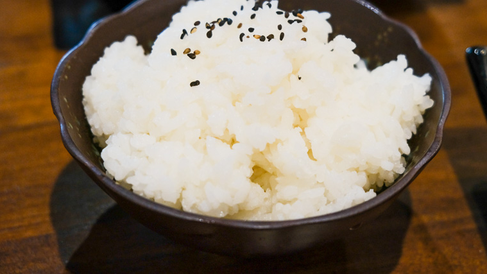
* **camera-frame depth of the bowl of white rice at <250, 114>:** 7.3 inches
